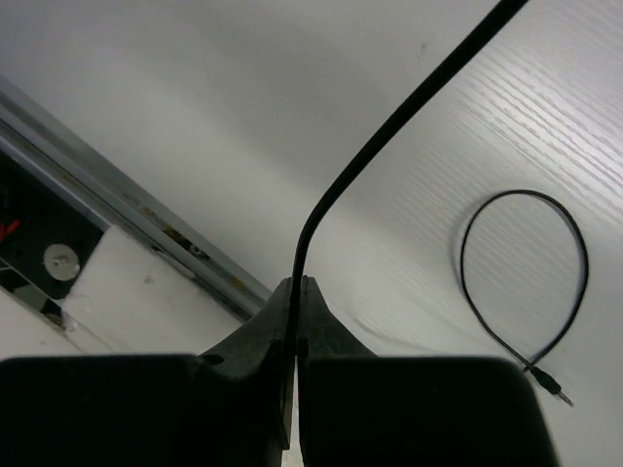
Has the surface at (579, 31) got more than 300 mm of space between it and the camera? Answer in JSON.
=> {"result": false}
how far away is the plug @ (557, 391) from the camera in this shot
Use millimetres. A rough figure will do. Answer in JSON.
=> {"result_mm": 249}
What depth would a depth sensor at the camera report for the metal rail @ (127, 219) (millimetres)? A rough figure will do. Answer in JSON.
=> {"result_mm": 294}
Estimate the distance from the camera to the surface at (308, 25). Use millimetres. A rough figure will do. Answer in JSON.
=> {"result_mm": 243}
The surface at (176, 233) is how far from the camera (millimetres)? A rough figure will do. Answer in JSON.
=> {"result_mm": 284}
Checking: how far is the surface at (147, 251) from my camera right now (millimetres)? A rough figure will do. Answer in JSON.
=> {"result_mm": 290}
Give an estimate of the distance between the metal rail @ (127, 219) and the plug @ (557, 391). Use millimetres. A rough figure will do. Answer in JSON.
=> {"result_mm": 327}
